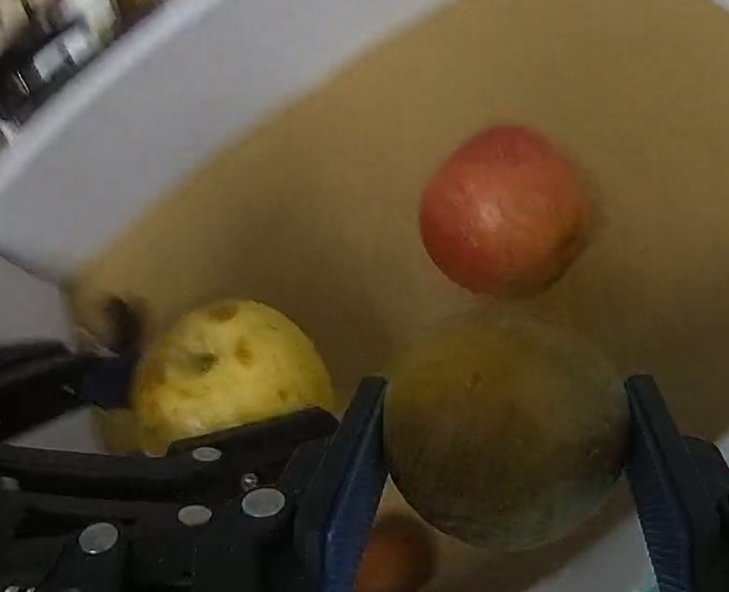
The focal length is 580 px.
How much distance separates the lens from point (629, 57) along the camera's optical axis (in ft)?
0.897

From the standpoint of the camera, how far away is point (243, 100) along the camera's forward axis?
332mm

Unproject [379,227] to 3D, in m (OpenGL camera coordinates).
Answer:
(0.007, 0.034, -0.287)

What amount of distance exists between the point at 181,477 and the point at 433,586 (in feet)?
0.442

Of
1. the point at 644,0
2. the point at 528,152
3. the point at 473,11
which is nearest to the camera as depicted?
the point at 528,152

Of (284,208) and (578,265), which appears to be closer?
(578,265)

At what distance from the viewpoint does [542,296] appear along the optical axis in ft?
0.797

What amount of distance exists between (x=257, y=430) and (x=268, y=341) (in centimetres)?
3.4

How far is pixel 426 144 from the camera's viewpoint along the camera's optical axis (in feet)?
0.975

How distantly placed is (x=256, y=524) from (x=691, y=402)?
0.627ft

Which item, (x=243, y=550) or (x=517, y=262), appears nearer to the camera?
(x=243, y=550)

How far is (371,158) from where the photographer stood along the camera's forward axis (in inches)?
12.07

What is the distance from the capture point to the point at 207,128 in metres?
0.336

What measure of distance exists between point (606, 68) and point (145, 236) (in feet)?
0.960

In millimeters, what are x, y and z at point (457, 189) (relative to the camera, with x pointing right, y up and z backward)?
(34, 39, -207)

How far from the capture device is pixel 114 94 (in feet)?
0.935

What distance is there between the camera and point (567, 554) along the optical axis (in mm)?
199
